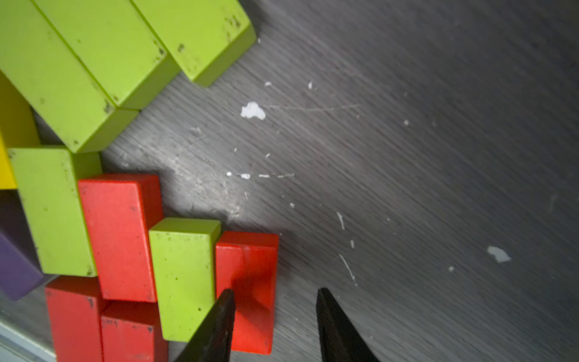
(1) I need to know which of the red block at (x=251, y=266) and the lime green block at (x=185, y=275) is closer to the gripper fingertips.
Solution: red block
